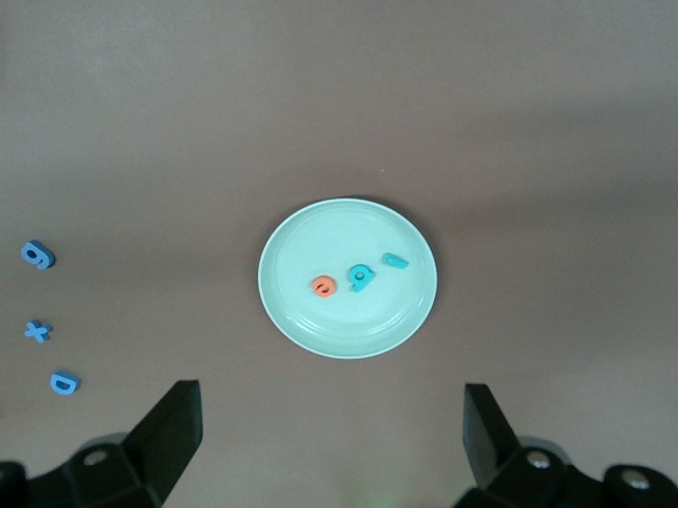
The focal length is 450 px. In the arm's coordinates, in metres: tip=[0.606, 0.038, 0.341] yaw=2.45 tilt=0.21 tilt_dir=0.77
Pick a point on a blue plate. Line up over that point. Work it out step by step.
Blue plate: at (339, 234)
Going straight down, the gripper lands at: (360, 184)
Offset right in the picture ~ -0.025 m
Offset up in the picture ~ -0.056 m
Picture right, in the arm's axes = (cos(yaw), sin(yaw)) = (cos(2.45), sin(2.45)) = (-0.770, 0.638)
Picture up, in the arm's axes = (-sin(yaw), cos(yaw)) = (-0.638, -0.770)
Move = offset right * picture right + offset up * picture up = -0.025 * (-0.770, 0.638) + (-0.056) * (-0.638, -0.770) = (0.055, 0.027) m
Target = tip + move = (0.606, 0.038) + (0.055, 0.027) = (0.661, 0.065) m
Distance to move = sqrt(0.055**2 + 0.027**2) = 0.061 m
Already lined up (within 0.02 m)? 0.061 >= 0.02, so no
